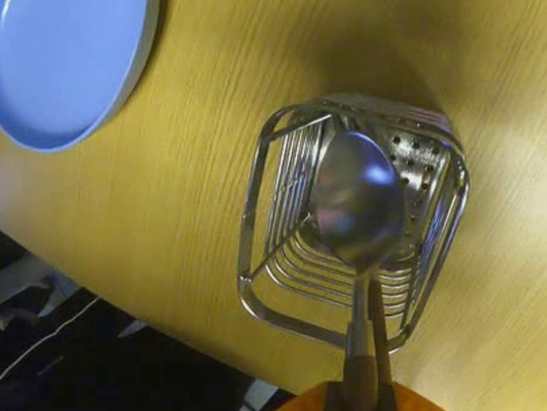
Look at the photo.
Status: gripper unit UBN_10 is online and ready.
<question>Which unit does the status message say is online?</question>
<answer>UBN_10</answer>
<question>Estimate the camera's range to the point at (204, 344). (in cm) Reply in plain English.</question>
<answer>It's roughly 34.1 cm from the lens.</answer>
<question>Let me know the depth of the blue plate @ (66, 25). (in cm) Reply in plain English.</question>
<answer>I'd say 28.4 cm.</answer>
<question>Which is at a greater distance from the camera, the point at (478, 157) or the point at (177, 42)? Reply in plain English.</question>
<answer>The farther one is the point at (177, 42).</answer>
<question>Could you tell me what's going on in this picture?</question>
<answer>A metal spoon is held over a wire utensil basket on a wooden table, with part of a blue plate off to one side.</answer>
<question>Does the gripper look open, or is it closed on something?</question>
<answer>Closed on something</answer>
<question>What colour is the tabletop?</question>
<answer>Yellowish brown</answer>
